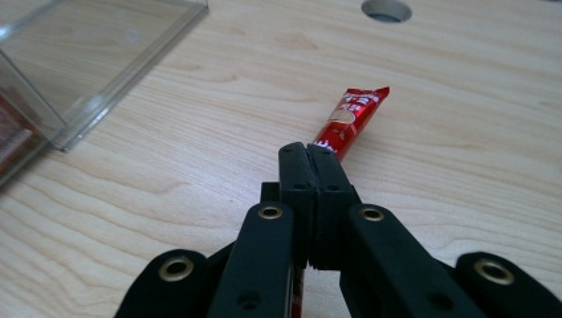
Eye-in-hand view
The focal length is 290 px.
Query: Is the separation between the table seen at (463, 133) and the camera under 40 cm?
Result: yes
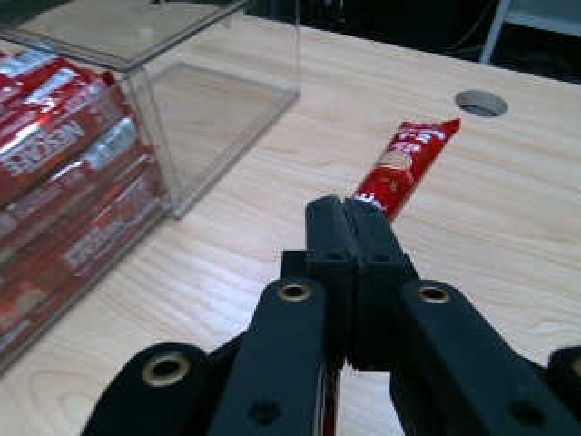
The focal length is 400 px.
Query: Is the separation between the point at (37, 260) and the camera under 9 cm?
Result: no
